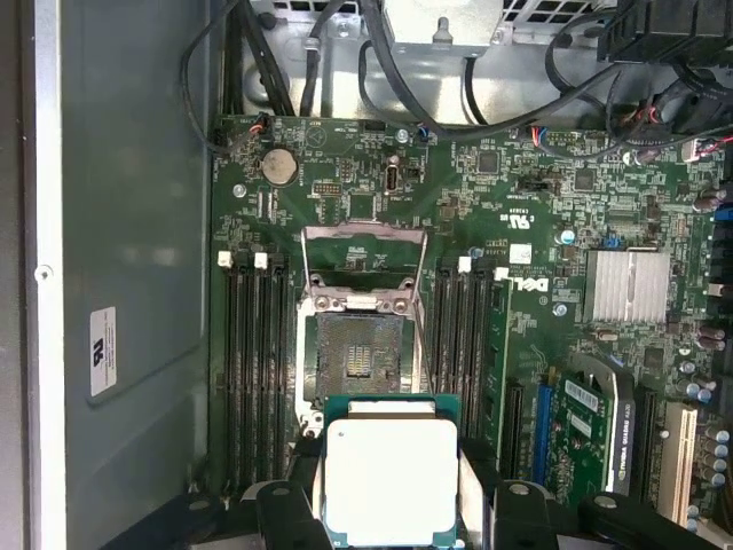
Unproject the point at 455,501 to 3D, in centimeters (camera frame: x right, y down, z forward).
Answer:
(3.0, 7.2, 14.8)

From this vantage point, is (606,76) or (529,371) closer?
(606,76)

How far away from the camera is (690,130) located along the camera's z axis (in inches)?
10.59

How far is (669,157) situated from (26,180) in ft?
1.040

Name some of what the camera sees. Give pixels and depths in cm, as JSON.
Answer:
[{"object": "mobo", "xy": [550, 229], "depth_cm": 27.4}, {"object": "open socket", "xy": [356, 356], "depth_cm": 27.4}, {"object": "cpu", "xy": [391, 477], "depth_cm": 14.7}]

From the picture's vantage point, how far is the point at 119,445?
18.1 centimetres

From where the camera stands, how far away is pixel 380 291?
264 millimetres

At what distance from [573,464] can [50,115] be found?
26.8 centimetres

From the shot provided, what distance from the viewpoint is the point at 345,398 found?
151 mm

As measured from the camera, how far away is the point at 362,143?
0.882 feet

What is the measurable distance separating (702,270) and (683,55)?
0.436 ft

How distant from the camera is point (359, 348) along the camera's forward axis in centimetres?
27.3

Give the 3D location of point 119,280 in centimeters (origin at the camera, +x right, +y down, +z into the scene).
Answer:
(-9.5, -0.1, 17.4)

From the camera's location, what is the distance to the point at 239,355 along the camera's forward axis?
27.6 centimetres

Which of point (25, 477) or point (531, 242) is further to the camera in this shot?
point (531, 242)

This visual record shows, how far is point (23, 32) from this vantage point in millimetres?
118

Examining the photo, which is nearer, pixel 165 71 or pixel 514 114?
pixel 165 71

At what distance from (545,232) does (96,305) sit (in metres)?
0.237
